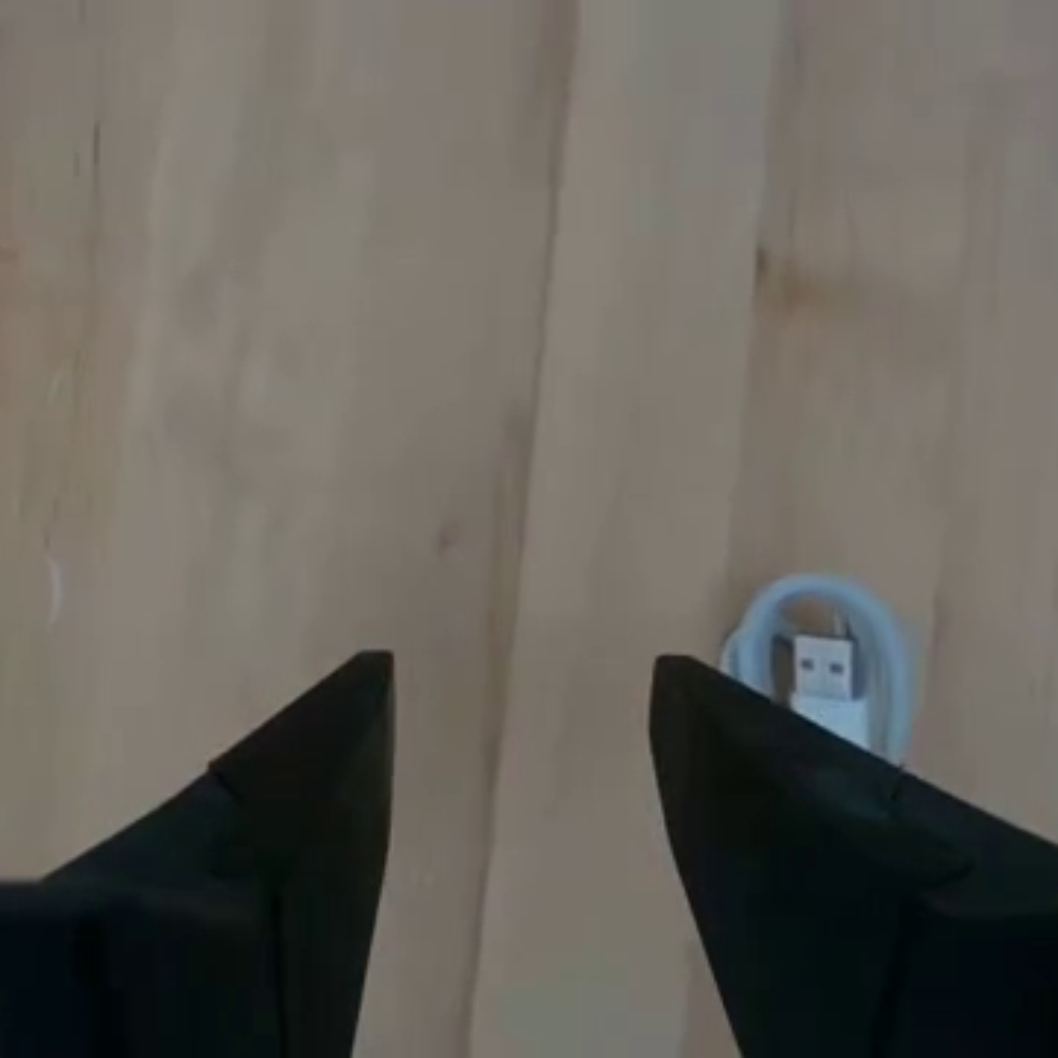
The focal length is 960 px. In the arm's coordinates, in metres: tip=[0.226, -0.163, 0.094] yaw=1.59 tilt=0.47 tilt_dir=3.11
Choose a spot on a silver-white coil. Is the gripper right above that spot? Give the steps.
Silver-white coil: at (824, 674)
Going straight down, the gripper lands at: (478, 680)
Gap right in the image ≈ 0.073 m
Gap up in the image ≈ 0.002 m
Image right, in the arm's axes = (cos(yaw), sin(yaw)) = (cos(1.59), sin(1.59)) = (-0.019, 1.000)
Image up, in the arm's axes = (-sin(yaw), cos(yaw)) = (-1.000, -0.019)
Move = gap right × image right + gap up × image up = 0.073 × (-0.019, 1.000) + 0.002 × (-1.000, -0.019) = (-0.003, 0.073) m
Target = tip + move = (0.226, -0.163) + (-0.003, 0.073) = (0.223, -0.090) m
Length of the move = √((-0.003)² + 0.073²) = 0.073 m
Lined up (within 0.02 m)? 0.073 ≥ 0.02, so no
